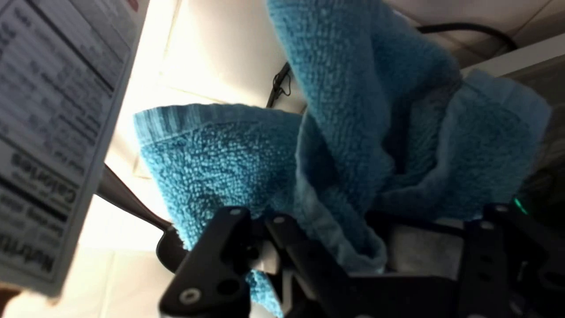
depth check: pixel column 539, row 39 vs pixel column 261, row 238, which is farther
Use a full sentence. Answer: Of pixel column 539, row 39 and pixel column 261, row 238, the more distant from the viewpoint is pixel column 539, row 39.
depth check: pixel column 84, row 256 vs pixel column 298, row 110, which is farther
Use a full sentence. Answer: Of pixel column 84, row 256 and pixel column 298, row 110, the more distant from the viewpoint is pixel column 84, row 256.
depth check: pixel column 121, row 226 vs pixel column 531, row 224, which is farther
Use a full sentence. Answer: Of pixel column 121, row 226 and pixel column 531, row 224, the more distant from the viewpoint is pixel column 121, row 226.
